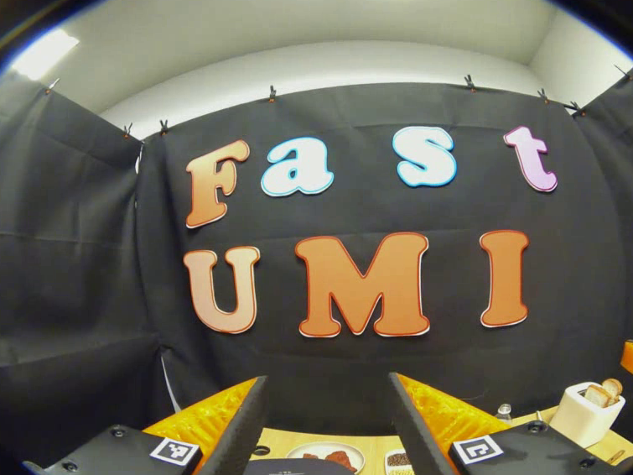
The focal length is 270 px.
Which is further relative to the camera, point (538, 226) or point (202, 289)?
point (202, 289)

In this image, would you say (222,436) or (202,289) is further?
(202,289)

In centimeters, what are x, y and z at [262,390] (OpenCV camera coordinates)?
(-3.1, 9.4, 12.2)

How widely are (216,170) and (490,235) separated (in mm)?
935

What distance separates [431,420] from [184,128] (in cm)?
136.6

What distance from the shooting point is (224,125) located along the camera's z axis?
98.1 cm

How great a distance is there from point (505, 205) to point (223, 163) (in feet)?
3.13

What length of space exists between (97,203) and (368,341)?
1095mm

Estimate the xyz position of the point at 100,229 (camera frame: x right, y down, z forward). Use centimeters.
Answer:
(-80.1, -6.4, 75.8)

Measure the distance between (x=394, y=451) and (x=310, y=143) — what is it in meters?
1.07

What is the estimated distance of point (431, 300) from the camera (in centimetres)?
63.5

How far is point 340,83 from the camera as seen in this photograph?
99.0 cm

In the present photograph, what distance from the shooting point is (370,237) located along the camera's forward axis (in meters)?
0.71

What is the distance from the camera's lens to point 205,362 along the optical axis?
863 mm

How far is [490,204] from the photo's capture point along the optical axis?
64.3cm

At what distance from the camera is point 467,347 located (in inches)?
22.66

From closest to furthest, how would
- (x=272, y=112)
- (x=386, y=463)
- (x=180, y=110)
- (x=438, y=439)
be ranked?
(x=438, y=439)
(x=386, y=463)
(x=272, y=112)
(x=180, y=110)

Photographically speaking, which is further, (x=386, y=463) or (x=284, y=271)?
(x=284, y=271)

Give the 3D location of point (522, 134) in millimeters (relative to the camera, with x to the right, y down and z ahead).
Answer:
(693, -431, 652)

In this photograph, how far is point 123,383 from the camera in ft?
2.08

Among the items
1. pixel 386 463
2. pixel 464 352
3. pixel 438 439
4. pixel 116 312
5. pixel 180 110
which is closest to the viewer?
pixel 438 439

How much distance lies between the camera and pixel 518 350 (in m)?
0.52

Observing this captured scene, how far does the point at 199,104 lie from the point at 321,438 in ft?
5.50
